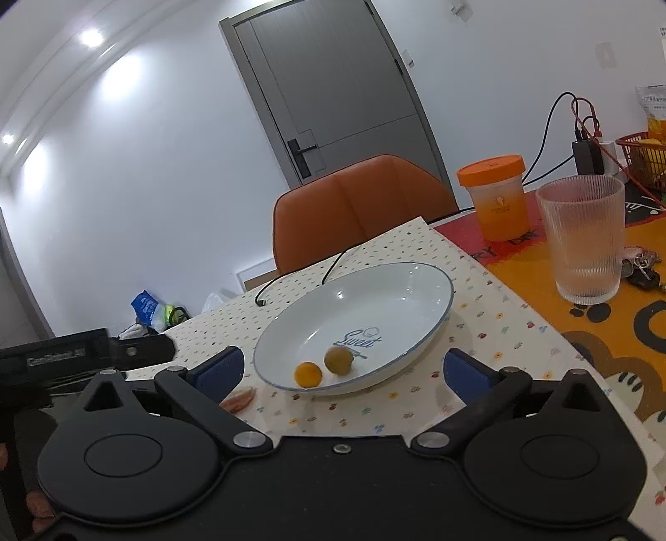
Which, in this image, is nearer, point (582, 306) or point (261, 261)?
point (582, 306)

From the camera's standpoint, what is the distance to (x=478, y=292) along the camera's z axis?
30.2 cm

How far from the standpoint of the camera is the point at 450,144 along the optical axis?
1479mm

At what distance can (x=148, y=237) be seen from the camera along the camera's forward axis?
181.7cm

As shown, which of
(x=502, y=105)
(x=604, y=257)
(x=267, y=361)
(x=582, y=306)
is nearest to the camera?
(x=604, y=257)

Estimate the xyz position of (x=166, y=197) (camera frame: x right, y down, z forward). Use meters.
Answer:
(-1.054, -0.463, 1.744)

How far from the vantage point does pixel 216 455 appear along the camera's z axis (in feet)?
0.16

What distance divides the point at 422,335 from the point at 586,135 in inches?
17.68

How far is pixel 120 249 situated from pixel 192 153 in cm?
86.5

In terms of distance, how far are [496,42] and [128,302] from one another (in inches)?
101.28

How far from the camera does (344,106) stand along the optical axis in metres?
1.60

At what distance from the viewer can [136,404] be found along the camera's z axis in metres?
0.06

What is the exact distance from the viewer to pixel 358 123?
163.5cm

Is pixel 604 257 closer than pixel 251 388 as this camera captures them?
Yes

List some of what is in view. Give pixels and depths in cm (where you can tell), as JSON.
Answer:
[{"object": "white plate", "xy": [422, 292], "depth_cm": 32.0}, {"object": "orange-lidded jar", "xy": [495, 199], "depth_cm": 37.4}, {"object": "ribbed glass", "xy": [585, 241]}, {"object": "dull yellow-green fruit", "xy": [339, 361], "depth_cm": 26.3}, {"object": "small orange fruit", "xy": [308, 374], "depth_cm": 25.4}]

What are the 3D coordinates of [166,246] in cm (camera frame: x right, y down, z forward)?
(-108.6, -15.7, 184.2)

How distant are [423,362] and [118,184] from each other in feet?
7.24

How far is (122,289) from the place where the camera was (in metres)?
1.93
